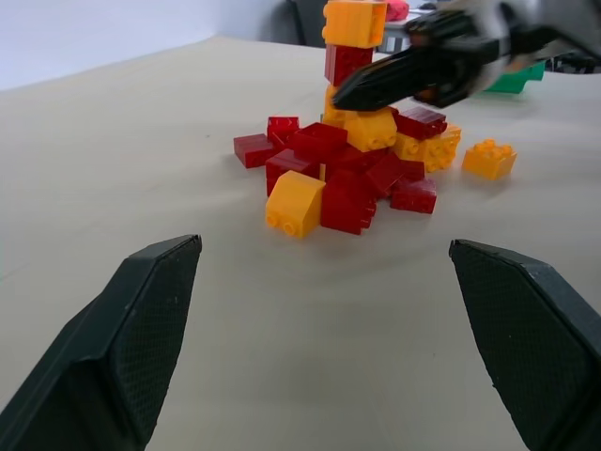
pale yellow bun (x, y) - not in the image
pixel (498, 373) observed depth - 78 millimeters
